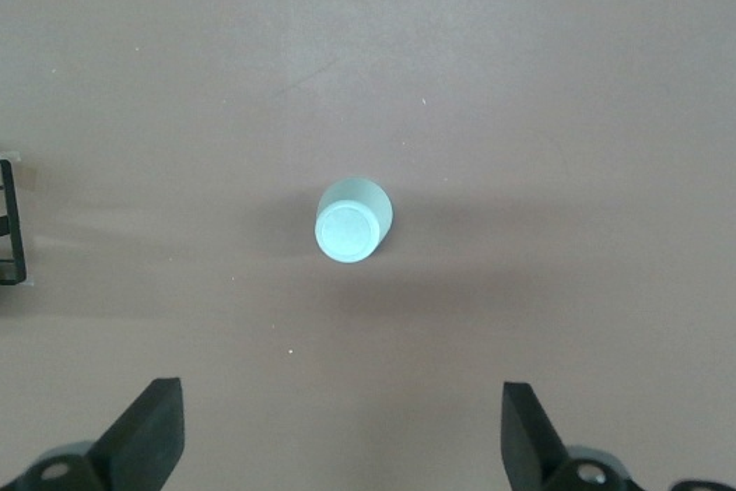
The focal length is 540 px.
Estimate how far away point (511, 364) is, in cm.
57.7
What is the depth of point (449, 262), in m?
0.561
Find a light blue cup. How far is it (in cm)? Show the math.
Location: (354, 223)
Opposite edges: (320, 204), (383, 236)
Span in the image = sqrt((383 - 320)^2 + (236 - 204)^2) = 71 px
Actual span ≈ 6.3 cm
Distance from the camera = focal length * actual span / span in the image = 540 * 6.3 / 71 = 47.9 cm
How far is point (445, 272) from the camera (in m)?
0.562
